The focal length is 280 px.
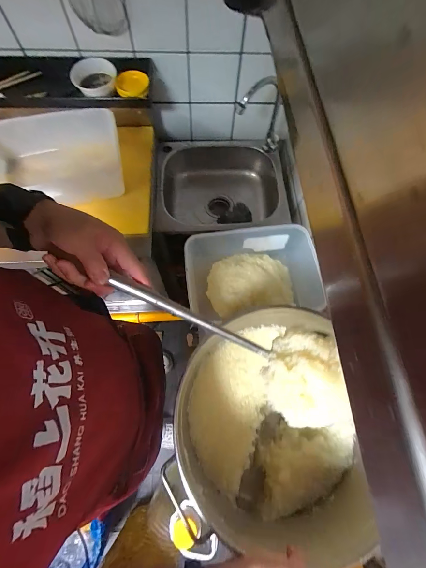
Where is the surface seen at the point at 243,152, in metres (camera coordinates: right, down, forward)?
(0.111, -0.475, 0.980)

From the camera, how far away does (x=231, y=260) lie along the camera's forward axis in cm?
71.7

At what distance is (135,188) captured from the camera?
870mm

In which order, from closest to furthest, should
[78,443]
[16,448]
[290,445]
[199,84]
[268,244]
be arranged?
[16,448] → [78,443] → [290,445] → [268,244] → [199,84]

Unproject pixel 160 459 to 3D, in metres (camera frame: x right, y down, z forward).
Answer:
(-0.230, 0.764, 1.265)

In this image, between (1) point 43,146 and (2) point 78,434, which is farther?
(1) point 43,146

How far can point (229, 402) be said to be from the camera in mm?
576

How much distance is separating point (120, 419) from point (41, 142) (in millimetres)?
809

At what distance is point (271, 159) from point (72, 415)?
96.4 cm

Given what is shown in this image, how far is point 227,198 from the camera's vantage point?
41.12 inches

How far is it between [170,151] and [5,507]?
3.225 feet

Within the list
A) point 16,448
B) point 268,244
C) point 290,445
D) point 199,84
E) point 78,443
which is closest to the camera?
point 16,448

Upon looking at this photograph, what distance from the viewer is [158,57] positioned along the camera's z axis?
768 millimetres

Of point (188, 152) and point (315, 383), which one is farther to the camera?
point (188, 152)

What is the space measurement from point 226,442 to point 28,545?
0.367 m

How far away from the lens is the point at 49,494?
26.4 centimetres

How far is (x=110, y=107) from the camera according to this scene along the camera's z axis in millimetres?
757

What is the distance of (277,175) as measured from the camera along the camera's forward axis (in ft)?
3.325

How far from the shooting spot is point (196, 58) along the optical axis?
0.795 meters

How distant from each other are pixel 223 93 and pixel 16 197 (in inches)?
34.10

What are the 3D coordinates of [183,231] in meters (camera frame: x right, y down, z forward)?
(-0.091, -0.162, 0.840)

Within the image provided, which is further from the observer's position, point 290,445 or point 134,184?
point 134,184

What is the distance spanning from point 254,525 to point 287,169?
0.975 m
